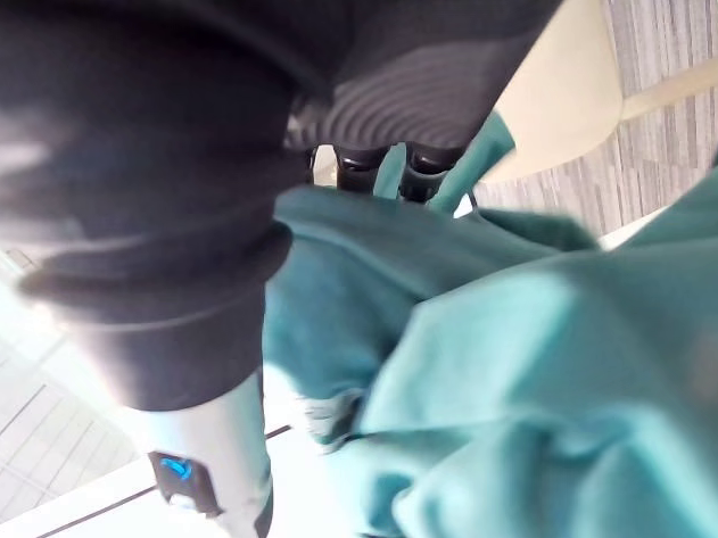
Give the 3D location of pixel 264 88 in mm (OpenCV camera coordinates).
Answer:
(-13, -26, 49)

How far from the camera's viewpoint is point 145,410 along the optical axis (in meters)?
0.06

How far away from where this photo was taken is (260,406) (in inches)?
2.96

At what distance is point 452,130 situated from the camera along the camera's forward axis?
0.299ft

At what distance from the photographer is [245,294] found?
2.38 inches

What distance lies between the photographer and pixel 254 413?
2.87 inches

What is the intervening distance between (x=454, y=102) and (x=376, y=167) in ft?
0.15

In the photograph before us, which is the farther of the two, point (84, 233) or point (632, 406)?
point (632, 406)

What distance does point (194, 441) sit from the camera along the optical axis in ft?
0.21

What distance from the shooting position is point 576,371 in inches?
3.06

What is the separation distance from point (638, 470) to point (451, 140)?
0.09 m

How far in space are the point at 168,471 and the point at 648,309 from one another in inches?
4.28

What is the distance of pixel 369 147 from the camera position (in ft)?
0.28

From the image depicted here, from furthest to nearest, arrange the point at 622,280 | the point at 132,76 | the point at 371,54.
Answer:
the point at 622,280
the point at 371,54
the point at 132,76

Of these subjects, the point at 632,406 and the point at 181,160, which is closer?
the point at 181,160

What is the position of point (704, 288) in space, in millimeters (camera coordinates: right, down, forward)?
(77, 4, 77)

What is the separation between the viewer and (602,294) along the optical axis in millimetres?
83

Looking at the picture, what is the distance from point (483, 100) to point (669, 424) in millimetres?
78

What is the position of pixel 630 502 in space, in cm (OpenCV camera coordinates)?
(5.7, 4.9, 7.0)

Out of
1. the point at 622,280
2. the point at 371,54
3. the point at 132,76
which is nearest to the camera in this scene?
the point at 132,76

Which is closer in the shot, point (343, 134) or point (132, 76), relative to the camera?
point (132, 76)

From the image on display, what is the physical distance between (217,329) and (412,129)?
0.07 meters
